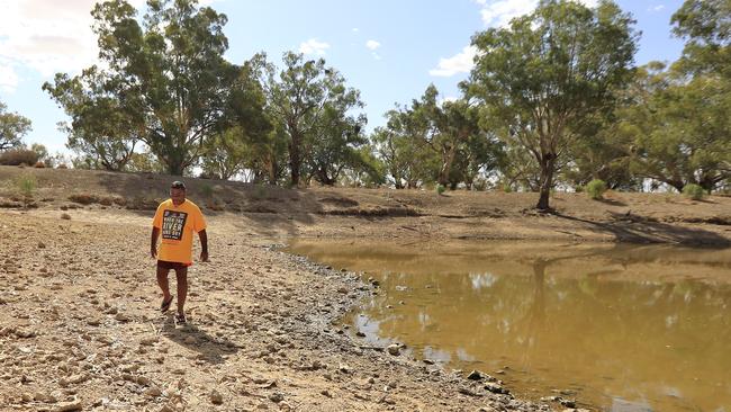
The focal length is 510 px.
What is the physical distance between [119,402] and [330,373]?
8.22 feet

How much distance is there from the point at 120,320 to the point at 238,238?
1606cm

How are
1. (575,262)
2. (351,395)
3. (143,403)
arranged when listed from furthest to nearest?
(575,262) → (351,395) → (143,403)

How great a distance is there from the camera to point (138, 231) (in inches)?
739

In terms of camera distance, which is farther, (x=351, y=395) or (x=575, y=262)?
(x=575, y=262)

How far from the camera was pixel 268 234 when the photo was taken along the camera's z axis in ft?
82.2

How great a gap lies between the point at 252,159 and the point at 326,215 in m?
20.4

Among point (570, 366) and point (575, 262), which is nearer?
point (570, 366)

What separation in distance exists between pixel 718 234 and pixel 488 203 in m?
13.2

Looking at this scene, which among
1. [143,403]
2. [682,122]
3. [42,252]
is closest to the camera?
[143,403]

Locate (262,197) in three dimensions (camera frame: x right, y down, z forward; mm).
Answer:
(-6522, -535, 32062)

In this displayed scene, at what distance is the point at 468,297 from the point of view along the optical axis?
12.2m

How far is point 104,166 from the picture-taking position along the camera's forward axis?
50312 millimetres

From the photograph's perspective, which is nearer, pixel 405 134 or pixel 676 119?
pixel 676 119

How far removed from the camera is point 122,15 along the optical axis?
35.5 m

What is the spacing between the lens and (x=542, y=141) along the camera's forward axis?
3241 cm

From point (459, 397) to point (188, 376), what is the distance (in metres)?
2.97

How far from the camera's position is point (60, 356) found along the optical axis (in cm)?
488

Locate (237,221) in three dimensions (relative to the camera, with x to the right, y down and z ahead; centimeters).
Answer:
(-678, 81, 2688)

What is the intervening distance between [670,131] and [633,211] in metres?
8.39

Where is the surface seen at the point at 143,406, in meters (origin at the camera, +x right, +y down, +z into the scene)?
(-1.79, 1.62, 4.09)

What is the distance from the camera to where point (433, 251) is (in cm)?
2255

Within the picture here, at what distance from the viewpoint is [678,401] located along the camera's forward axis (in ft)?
20.4
